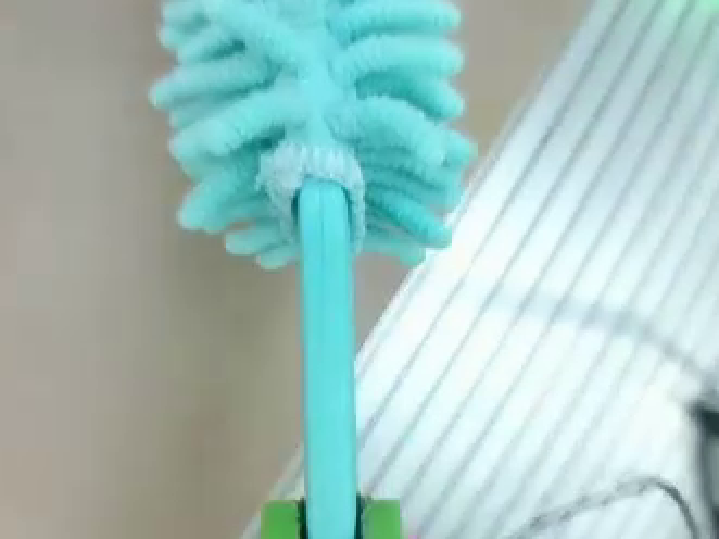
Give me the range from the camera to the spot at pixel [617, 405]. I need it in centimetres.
about 67.5 cm
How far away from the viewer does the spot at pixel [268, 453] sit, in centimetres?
about 46.0 cm
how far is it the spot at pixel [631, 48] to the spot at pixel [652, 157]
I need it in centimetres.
about 10.1 cm
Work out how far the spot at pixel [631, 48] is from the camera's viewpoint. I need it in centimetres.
about 67.8 cm
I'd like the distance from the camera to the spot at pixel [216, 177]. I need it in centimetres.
about 15.3 cm
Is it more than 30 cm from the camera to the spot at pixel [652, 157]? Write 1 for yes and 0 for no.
1
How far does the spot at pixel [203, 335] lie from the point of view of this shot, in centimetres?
about 45.0 cm
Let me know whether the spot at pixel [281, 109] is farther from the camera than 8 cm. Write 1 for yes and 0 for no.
1
